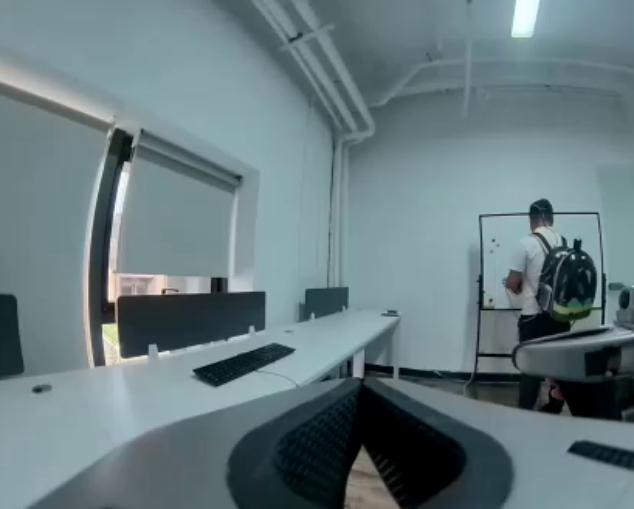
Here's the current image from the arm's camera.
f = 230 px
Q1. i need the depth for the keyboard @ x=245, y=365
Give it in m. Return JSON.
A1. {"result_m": 0.78}

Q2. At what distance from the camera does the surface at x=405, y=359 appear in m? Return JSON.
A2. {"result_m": 2.24}

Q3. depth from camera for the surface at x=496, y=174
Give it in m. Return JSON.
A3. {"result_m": 1.96}

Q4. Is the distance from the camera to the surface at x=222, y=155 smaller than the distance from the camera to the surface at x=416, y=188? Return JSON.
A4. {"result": true}

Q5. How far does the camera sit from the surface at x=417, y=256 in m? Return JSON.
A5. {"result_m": 2.27}

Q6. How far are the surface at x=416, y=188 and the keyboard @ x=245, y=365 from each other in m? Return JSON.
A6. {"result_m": 2.32}

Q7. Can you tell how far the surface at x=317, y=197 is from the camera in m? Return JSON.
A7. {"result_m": 2.16}

